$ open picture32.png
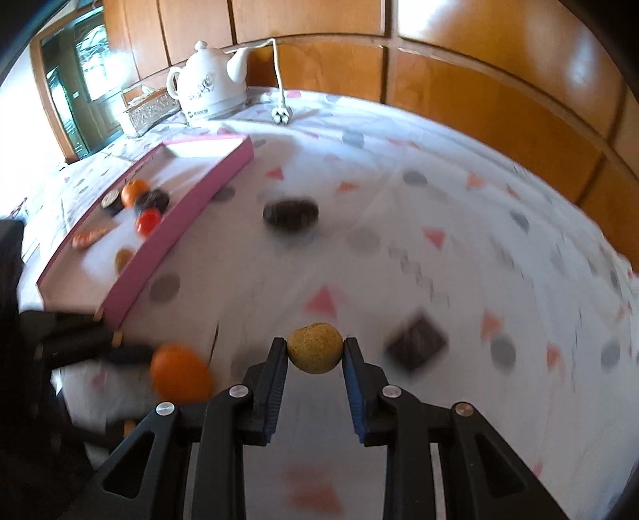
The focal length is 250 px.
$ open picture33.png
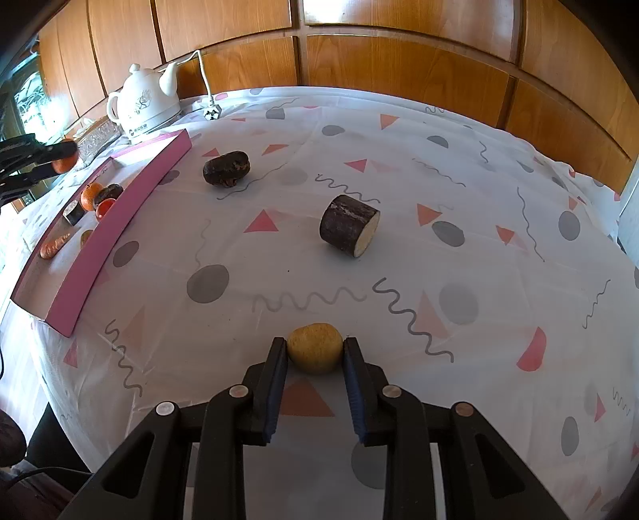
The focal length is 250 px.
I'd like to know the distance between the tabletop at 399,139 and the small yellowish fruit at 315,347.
Approx. 28.0 cm
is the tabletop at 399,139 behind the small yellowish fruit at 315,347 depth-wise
Yes
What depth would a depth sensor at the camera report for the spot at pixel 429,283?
Approx. 15.1 cm
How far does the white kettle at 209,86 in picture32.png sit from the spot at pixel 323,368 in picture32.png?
Approx. 51.7 cm
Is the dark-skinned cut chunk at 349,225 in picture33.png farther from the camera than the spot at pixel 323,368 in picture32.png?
Yes
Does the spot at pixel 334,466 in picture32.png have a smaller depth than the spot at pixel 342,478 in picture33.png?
No
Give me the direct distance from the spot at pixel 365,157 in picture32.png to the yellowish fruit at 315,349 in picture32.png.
Approx. 25.3 cm
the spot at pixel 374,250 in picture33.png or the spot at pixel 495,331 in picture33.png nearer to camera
The spot at pixel 495,331 in picture33.png
